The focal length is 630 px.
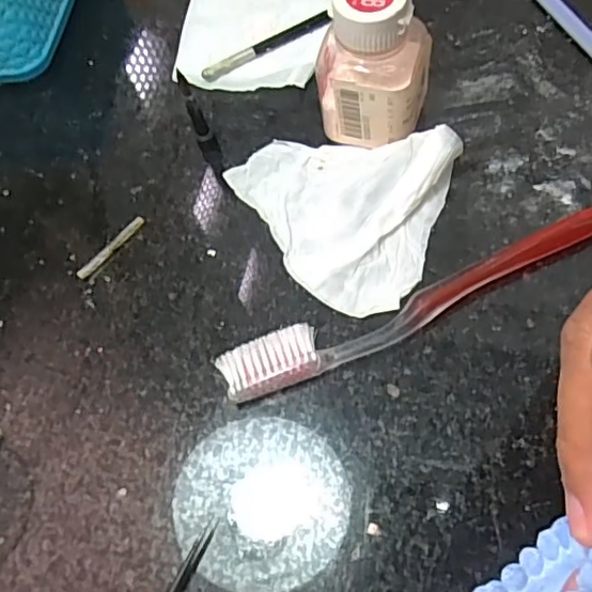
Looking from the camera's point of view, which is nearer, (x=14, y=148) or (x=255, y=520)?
(x=255, y=520)

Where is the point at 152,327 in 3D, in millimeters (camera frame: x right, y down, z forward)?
(-56, 11, 261)

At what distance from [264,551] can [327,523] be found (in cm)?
2.3

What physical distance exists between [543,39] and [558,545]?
24.0cm

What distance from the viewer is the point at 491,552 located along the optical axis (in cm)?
20.8

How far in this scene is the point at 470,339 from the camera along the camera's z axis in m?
0.240

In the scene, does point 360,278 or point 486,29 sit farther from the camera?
point 486,29

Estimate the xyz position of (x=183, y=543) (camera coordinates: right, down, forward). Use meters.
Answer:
(-0.036, 0.081, 0.225)

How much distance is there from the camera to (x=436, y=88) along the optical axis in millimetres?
292

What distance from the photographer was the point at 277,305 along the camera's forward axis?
25.7 cm

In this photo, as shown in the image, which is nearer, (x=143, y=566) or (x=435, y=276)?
(x=143, y=566)

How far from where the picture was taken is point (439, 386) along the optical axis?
23.4 cm

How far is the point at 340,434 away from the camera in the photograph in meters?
0.232

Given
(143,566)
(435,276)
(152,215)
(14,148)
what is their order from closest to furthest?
1. (143,566)
2. (435,276)
3. (152,215)
4. (14,148)

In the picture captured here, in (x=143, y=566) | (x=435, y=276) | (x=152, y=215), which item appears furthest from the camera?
(x=152, y=215)

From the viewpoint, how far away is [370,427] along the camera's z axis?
0.760 ft

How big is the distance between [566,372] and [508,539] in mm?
79

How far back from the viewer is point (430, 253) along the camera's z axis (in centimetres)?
25.7

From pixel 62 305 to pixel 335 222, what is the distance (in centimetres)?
11.8

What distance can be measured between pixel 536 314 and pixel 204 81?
19.4 cm

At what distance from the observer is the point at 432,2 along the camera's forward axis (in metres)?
0.319

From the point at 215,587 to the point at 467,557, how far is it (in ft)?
0.270

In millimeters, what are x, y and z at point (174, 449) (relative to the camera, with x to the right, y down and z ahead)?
(-42, 54, 239)
